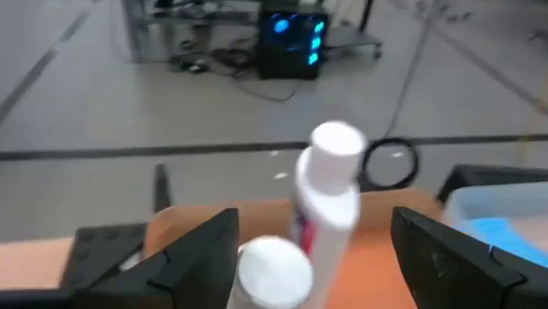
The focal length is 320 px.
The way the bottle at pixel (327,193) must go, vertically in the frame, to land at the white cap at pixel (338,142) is up.
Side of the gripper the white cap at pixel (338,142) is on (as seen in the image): right
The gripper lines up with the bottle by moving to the right.
